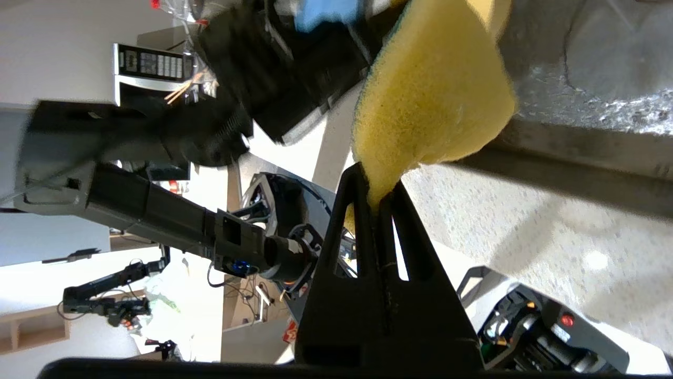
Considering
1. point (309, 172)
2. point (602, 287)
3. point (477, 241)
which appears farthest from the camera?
point (309, 172)

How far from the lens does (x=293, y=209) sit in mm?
2376

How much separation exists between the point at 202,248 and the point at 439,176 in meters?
0.362

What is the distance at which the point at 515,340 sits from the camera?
3.161ft

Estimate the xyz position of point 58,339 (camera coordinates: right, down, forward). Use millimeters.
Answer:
(-3360, 1792, 4058)

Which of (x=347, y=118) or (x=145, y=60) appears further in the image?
(x=145, y=60)

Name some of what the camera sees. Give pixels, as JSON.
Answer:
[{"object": "yellow sponge", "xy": [431, 99]}]

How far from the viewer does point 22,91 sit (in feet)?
4.320

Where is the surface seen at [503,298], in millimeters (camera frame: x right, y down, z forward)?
(497, 321, 1006)

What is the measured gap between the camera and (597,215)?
0.964 ft

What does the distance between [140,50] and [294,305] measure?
1.021m

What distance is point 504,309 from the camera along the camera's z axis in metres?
1.013

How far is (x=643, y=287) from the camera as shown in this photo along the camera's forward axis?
0.270 m

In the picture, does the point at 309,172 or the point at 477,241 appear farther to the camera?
the point at 309,172

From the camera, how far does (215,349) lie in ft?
4.668

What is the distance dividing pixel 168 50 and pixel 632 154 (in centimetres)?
131.7

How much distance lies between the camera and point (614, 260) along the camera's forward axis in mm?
284

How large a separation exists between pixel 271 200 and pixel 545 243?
211.1cm
